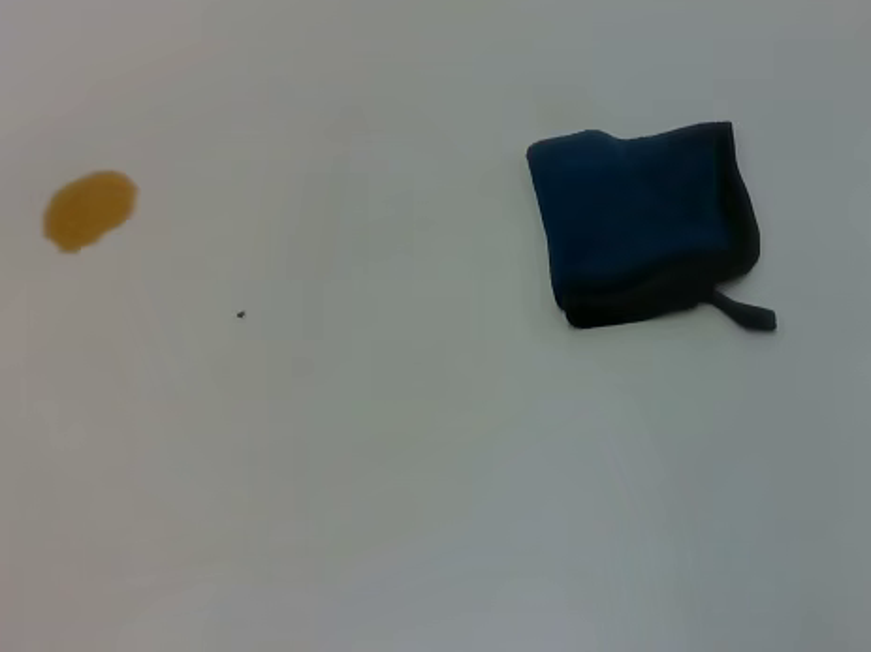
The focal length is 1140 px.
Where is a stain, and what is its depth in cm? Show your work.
Location: (96, 201)
Edge pixels: (46, 236), (131, 180)
Apparent size = sqrt((131 - 46)**2 + (236 - 180)**2) = 102 px
True size ~ 5.3 cm
Depth = focal length * true size / apparent size = 1140 * 5.3 / 102 = 59.2 cm
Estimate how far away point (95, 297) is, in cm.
59.3
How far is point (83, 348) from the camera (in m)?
0.58
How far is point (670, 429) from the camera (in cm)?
53.4
